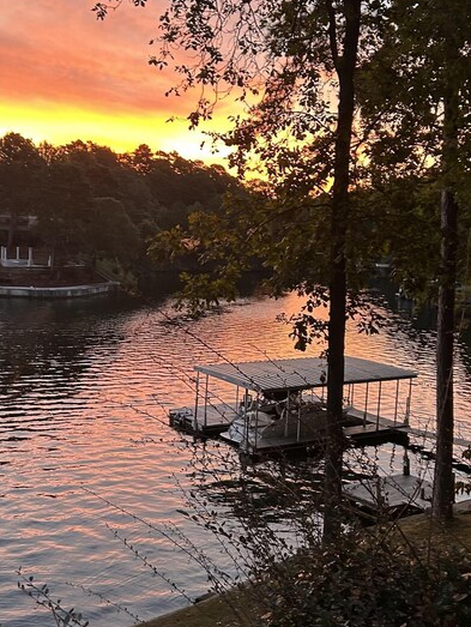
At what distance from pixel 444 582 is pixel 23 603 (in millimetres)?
13405

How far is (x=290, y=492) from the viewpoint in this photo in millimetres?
5651

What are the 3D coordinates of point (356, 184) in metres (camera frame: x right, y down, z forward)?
(1.71, -1.83, 10.08)

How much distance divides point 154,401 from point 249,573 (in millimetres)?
30297

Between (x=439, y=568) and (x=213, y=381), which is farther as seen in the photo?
(x=213, y=381)

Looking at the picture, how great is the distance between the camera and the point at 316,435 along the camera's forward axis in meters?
9.05

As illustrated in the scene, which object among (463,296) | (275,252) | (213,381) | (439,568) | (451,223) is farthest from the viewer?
(213,381)

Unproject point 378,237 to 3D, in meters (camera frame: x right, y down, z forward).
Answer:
(1.95, -1.03, 9.74)

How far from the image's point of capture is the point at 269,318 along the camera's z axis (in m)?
70.0

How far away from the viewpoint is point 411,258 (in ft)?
33.0

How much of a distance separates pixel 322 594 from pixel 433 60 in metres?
8.19

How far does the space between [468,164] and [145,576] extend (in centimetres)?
1212

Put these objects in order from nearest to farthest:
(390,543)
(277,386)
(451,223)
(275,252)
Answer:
(390,543)
(275,252)
(451,223)
(277,386)

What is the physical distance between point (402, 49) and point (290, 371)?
69.6 ft

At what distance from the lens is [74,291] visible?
7450cm

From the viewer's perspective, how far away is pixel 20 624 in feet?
48.5

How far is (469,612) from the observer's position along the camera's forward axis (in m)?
4.54

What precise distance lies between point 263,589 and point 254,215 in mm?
5823

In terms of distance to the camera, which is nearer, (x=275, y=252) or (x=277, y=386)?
(x=275, y=252)

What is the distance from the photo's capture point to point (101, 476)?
24.8 meters

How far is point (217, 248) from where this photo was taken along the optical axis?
10.1m

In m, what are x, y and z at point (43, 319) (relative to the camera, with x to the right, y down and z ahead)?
(-15.89, 0.49, 58.74)
